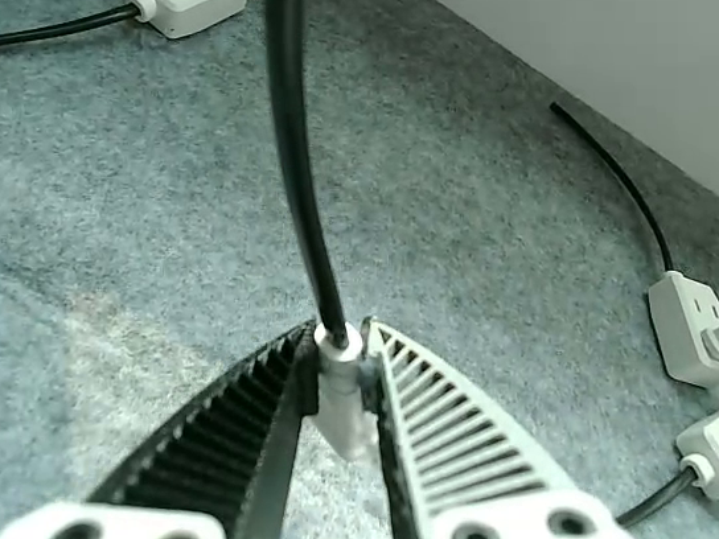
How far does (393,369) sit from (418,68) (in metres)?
0.243

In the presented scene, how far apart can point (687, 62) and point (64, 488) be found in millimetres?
366

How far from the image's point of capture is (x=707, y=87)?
1.132 feet

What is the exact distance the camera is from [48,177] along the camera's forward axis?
195 millimetres

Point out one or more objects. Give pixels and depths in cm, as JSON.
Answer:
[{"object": "white two-prong plug", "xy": [340, 407], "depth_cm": 12.9}]

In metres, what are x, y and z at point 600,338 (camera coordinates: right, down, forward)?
(0.107, 0.031, 0.267)

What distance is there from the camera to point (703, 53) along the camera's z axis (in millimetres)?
333

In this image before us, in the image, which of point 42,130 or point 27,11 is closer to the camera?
point 42,130

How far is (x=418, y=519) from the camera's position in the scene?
7.9cm

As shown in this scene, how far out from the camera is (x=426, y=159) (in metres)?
0.281

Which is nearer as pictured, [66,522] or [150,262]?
[66,522]

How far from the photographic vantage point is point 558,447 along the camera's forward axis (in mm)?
225

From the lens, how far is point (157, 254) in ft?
0.646

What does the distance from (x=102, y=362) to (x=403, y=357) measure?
100mm

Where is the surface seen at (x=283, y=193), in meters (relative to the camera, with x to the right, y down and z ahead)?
(-0.030, -0.030, 0.233)

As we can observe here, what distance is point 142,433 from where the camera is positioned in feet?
0.547

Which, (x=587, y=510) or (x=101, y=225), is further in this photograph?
(x=101, y=225)

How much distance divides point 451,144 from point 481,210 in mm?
40
